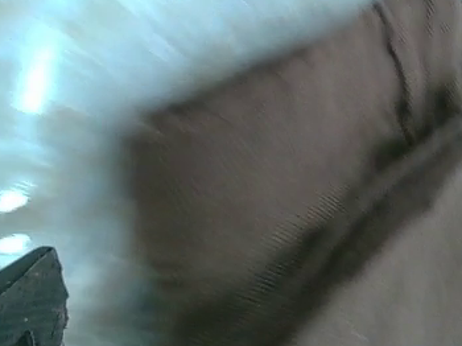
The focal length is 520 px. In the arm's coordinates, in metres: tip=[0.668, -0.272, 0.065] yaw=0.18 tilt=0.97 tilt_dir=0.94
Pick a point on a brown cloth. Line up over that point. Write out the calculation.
Brown cloth: at (280, 283)
Where the gripper would land: (134, 246)
Gap right in the image ≈ 0.048 m
Gap up in the image ≈ -0.016 m
Image right, in the arm's axes = (cos(yaw), sin(yaw)) = (cos(0.18), sin(0.18)) = (0.984, 0.179)
Image up, in the arm's axes = (-sin(yaw), cos(yaw)) = (-0.179, 0.984)
Move = gap right * image right + gap up * image up = 0.048 * (0.984, 0.179) + (-0.016) * (-0.179, 0.984) = (0.050, -0.007) m
New position = tip + move = (0.668, -0.272) + (0.050, -0.007) = (0.718, -0.279) m
Length of the move = sqrt(0.050^2 + (-0.007)^2) = 0.050 m
Lined up already (within 0.02 m)? 0.050 >= 0.02, so no
